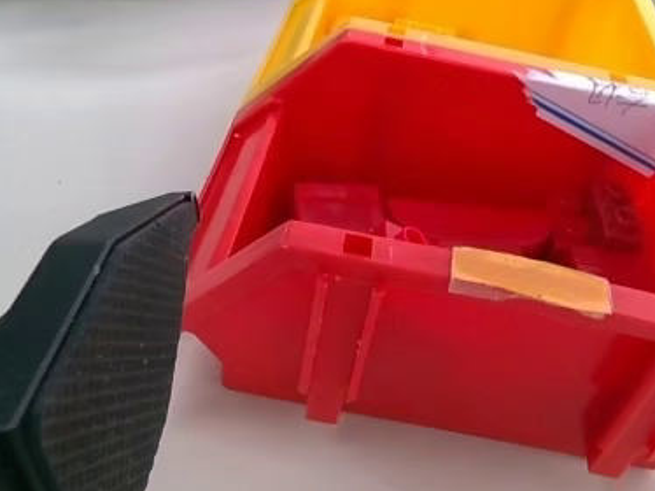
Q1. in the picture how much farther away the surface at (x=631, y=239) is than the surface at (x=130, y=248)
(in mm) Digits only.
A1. 155

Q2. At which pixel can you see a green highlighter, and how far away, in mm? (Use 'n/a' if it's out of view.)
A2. n/a

